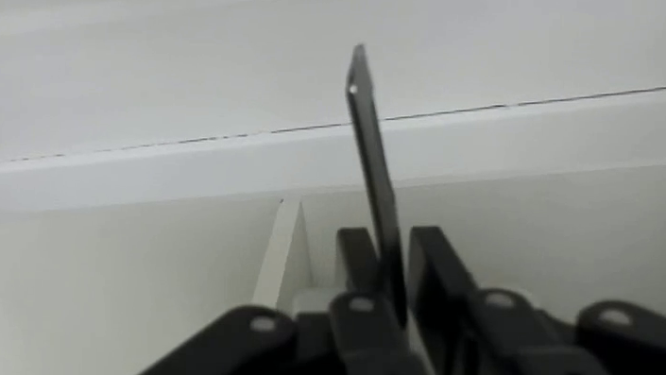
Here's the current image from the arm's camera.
depth check: the spot at <420, 285> beyond the spot at <281, 166>?
no
From this vantage point, how far off is the spot at <661, 80> (cm)?
56.9
Estimate the real-world distance between the spot at <158, 311> and the spot at <661, 80>. Use cm.
42.3
Could you work out the distance between the spot at <343, 53> and the spot at <281, 166> (cm)?
10.8
How far is the spot at <343, 53> from me, looking through this camera (cm)?
55.7
